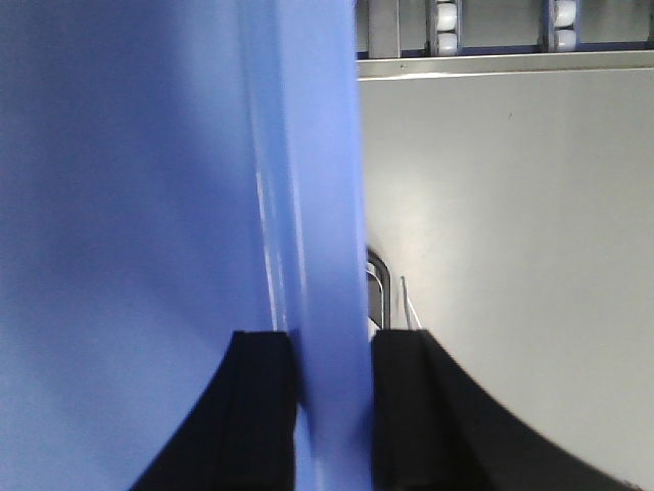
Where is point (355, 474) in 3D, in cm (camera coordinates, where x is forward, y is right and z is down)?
(10.1, 0.6, 4.9)

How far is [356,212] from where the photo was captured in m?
0.102

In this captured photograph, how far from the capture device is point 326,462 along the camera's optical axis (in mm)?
102

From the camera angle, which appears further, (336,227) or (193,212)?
(193,212)

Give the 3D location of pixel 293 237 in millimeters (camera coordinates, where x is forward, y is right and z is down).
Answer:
(104, -7, 2)

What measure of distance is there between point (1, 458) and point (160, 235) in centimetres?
9.4

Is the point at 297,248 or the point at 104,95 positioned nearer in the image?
the point at 297,248

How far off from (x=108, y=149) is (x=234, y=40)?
53mm

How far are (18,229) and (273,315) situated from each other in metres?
0.085

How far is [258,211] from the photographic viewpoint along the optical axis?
17.2 cm

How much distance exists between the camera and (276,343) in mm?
101

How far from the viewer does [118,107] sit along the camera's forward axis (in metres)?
0.149

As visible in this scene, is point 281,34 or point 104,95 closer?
point 281,34

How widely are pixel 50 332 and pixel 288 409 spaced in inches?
4.36

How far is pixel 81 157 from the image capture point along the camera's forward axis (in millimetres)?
152

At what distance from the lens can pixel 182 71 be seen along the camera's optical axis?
146mm

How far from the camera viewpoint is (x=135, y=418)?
0.567 feet

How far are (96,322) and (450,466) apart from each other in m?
0.124

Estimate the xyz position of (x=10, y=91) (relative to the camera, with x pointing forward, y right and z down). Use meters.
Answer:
(0.148, -0.092, -0.040)

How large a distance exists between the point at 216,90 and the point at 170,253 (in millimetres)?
51

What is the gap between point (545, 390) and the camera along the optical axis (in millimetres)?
976
